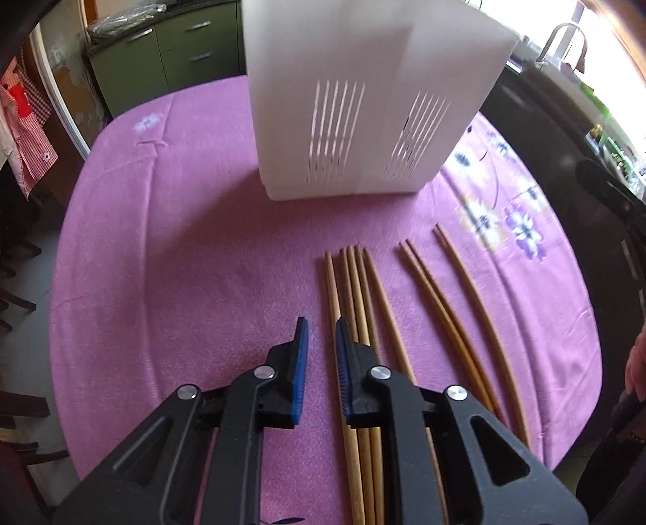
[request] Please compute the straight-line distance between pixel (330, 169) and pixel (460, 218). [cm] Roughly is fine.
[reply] 13 cm
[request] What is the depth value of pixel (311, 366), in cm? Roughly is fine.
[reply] 14 cm
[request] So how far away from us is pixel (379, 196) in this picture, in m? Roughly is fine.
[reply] 0.19 m
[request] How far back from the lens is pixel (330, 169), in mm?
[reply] 153 mm
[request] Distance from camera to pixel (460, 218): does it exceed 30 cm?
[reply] no
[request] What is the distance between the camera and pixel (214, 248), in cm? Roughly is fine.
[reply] 16 cm
